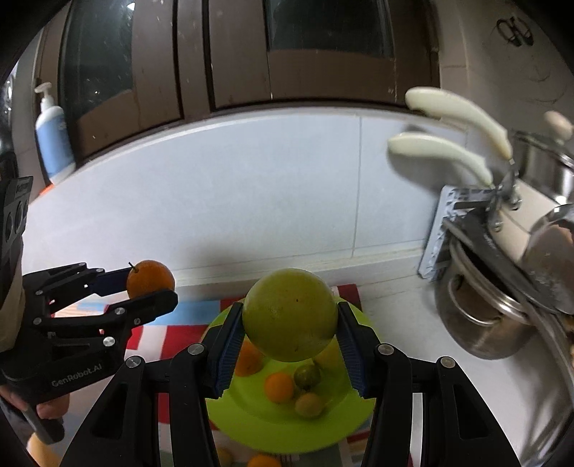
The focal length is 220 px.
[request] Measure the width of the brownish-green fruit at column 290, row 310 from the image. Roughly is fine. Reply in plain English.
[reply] Best guess: 4 cm.
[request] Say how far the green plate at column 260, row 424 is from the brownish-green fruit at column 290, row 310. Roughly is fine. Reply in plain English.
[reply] Approximately 17 cm.
